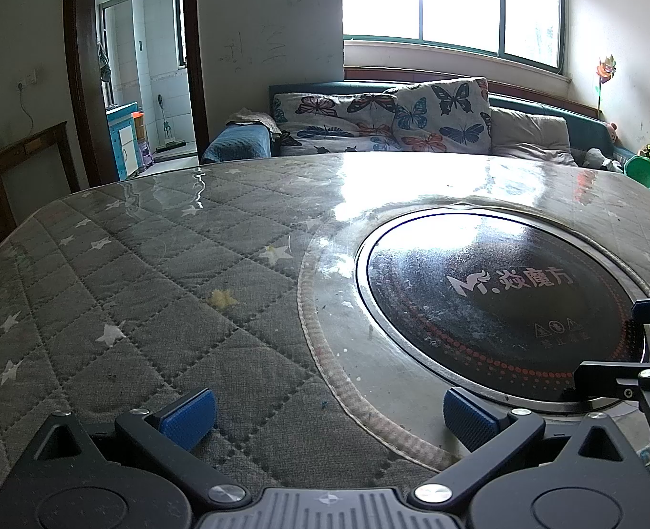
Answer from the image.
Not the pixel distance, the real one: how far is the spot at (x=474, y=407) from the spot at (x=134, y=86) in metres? 4.46 meters
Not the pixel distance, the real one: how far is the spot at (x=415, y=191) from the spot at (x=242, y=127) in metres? 1.23 meters
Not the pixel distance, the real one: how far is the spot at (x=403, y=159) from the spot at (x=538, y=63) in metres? 3.01 meters
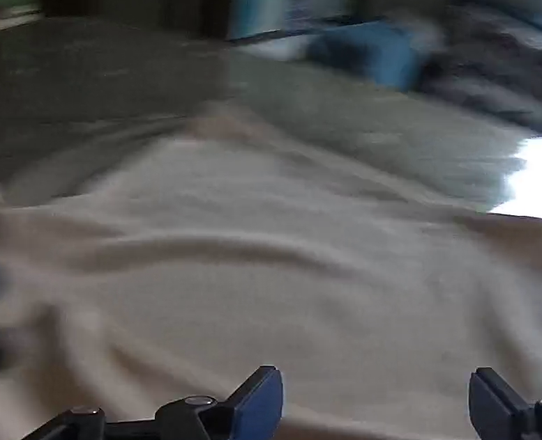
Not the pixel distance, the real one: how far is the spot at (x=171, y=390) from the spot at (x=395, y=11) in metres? 2.01 meters
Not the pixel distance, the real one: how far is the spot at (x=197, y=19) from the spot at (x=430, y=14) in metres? 1.19 meters
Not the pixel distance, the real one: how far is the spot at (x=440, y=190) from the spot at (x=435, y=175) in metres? 0.03 meters
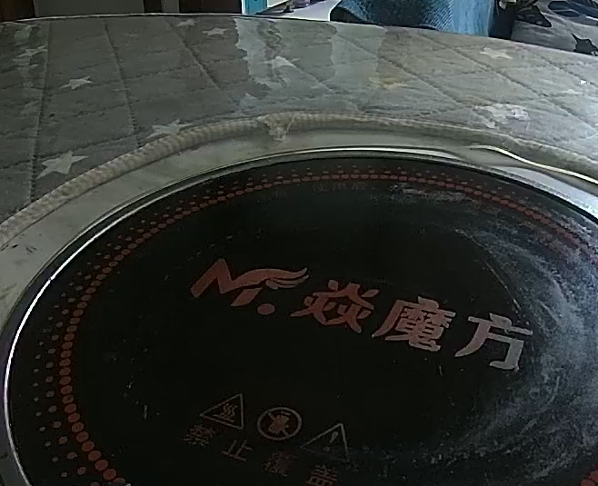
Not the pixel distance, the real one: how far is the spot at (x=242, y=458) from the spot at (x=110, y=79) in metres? 0.34 meters
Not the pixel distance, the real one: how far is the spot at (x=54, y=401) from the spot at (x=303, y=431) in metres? 0.08 meters
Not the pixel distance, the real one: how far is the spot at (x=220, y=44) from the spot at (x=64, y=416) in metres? 0.36 meters
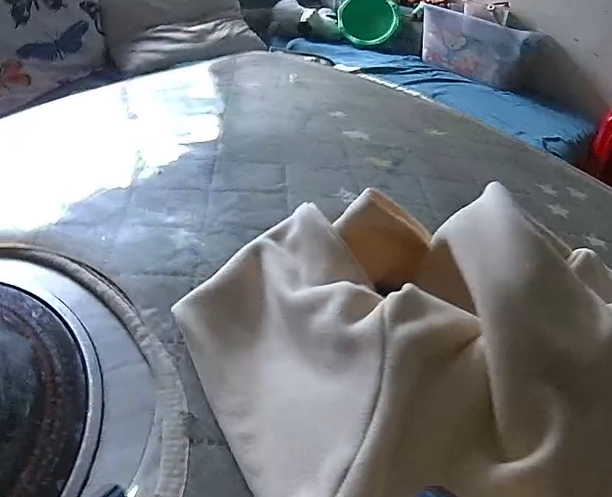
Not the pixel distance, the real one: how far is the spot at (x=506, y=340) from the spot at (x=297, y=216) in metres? 0.14 meters
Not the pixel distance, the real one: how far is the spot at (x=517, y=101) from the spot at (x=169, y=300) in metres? 1.81 meters
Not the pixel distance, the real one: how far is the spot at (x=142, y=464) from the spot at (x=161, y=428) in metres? 0.02 meters
